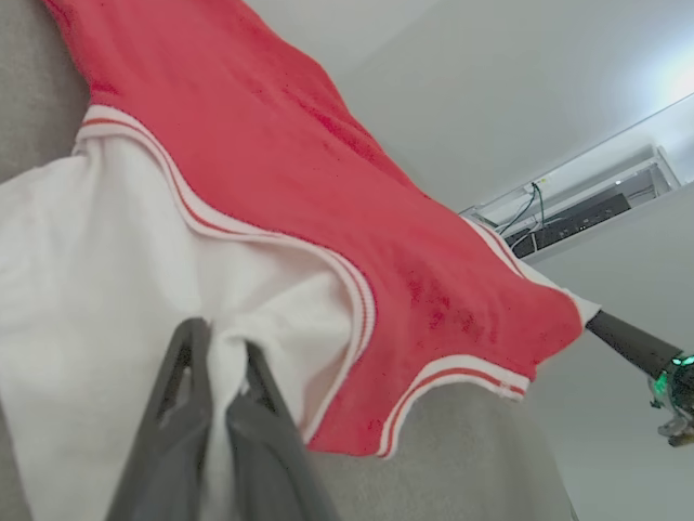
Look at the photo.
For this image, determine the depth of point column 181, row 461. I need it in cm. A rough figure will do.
7 centimeters.

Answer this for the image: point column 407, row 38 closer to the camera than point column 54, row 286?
No.

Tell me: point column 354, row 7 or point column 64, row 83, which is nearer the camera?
Point column 64, row 83.

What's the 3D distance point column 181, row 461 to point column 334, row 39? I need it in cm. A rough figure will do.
63 centimeters.

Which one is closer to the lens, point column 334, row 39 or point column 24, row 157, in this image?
Point column 24, row 157.

